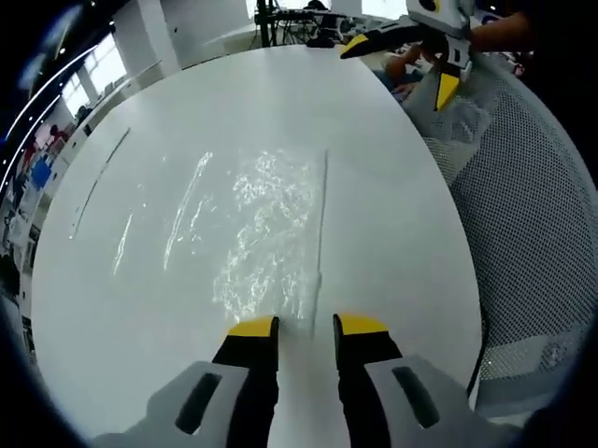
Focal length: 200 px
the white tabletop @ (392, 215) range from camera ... 15.9 centimetres
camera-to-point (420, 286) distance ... 13.0 centimetres
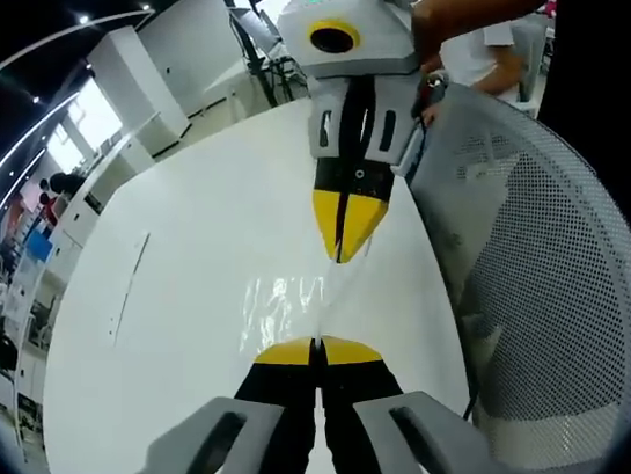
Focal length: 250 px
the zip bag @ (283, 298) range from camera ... 30.1 centimetres
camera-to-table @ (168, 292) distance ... 37.3 centimetres
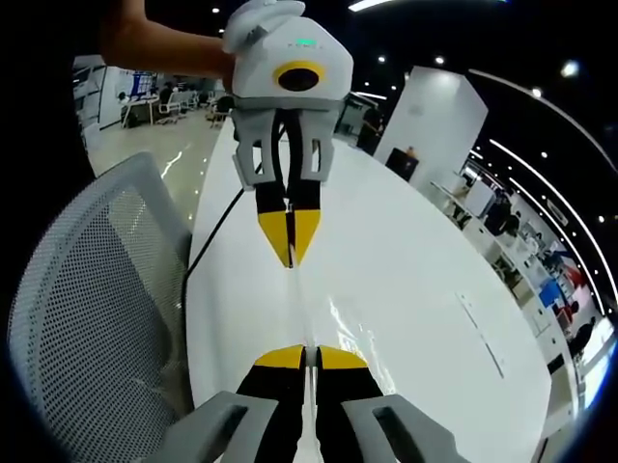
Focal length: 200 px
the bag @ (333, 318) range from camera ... 27.6 centimetres
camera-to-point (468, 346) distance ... 30.1 centimetres
